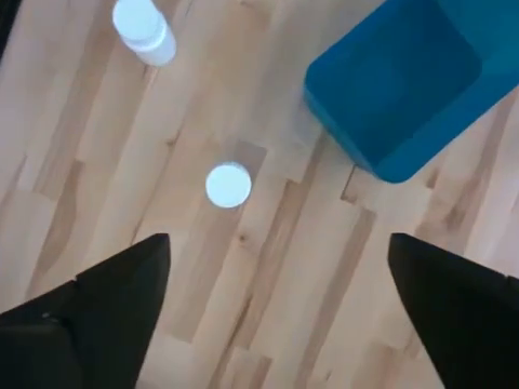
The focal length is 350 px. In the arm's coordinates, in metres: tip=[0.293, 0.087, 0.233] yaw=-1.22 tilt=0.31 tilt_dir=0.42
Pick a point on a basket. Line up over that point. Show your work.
Basket: at (425, 80)
Spot straight below the gripper: (271, 199)
Offset right in the image ≈ 0.153 m
Offset up in the image ≈ 0.120 m
Image right, in the arm's axes = (cos(yaw), sin(yaw)) = (cos(-1.22), sin(-1.22)) = (0.344, -0.939)
Image up, in the arm's axes = (-sin(yaw), cos(yaw)) = (0.939, 0.344)
Move = offset right · image right + offset up · image up = 0.153 · (0.344, -0.939) + 0.120 · (0.939, 0.344) = (0.165, -0.102) m
Goal = tip + move = (0.293, 0.087) + (0.165, -0.102) = (0.458, -0.015) m
Length of the move = √(0.165² + (-0.102)²) = 0.194 m
Lined up before the move (within 0.02 m)? 0.194 ≥ 0.02, so no
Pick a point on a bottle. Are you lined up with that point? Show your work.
Bottle: at (228, 185)
Spot straight below the gripper: (271, 199)
Offset right in the image ≈ -0.036 m
Offset up in the image ≈ 0.015 m
Image right, in the arm's axes = (cos(yaw), sin(yaw)) = (cos(-1.22), sin(-1.22)) = (0.344, -0.939)
Image up, in the arm's axes = (-sin(yaw), cos(yaw)) = (0.939, 0.344)
Move = offset right · image right + offset up · image up = -0.036 · (0.344, -0.939) + 0.015 · (0.939, 0.344) = (0.002, 0.039) m
Goal = tip + move = (0.293, 0.087) + (0.002, 0.039) = (0.295, 0.126) m
Length of the move = √(0.002² + 0.039²) = 0.039 m
Lined up (within 0.02 m)? 0.039 ≥ 0.02, so no
